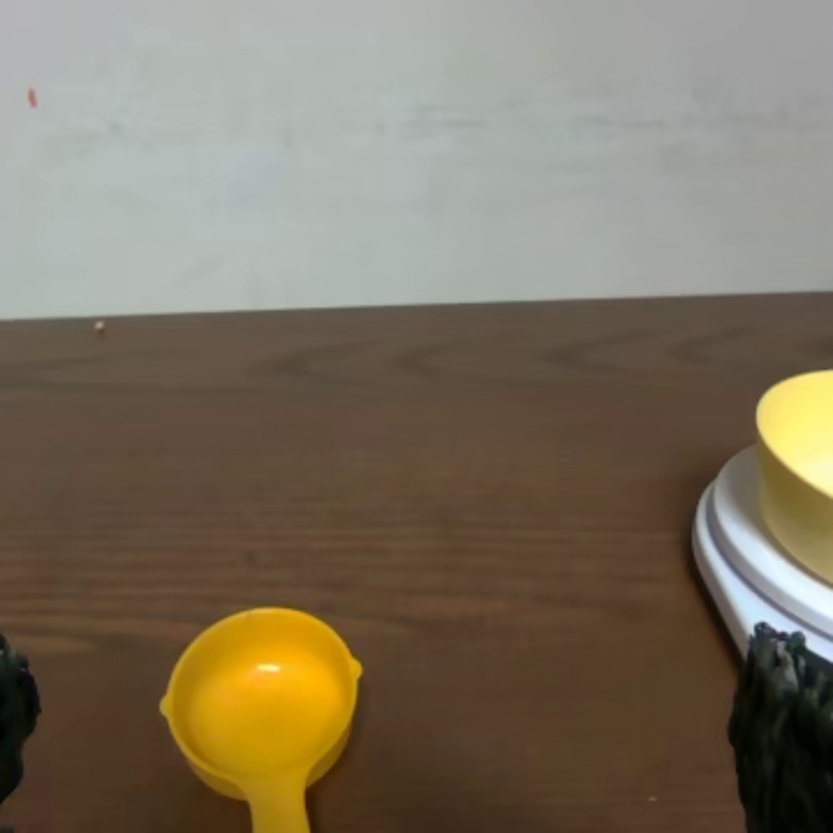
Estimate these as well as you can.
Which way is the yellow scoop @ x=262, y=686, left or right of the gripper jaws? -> Should be left.
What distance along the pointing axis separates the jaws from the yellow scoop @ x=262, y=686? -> 5.4 inches more.
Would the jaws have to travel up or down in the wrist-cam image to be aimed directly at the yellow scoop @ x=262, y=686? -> Move down in the image.
